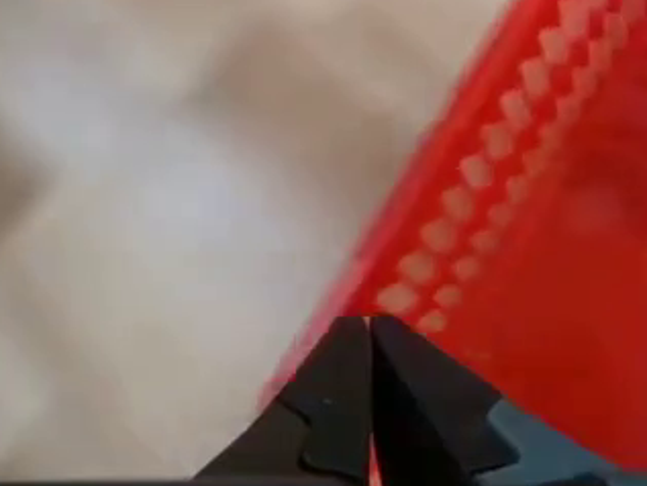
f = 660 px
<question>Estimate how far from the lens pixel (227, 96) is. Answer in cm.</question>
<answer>19.5 centimetres</answer>
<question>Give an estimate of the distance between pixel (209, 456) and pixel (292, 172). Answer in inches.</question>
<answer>3.1 inches</answer>
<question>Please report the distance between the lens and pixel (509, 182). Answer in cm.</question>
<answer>15.3 centimetres</answer>
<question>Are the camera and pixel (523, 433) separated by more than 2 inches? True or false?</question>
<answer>true</answer>
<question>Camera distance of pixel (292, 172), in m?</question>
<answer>0.183 metres</answer>
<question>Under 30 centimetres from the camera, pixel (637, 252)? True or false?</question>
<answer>true</answer>
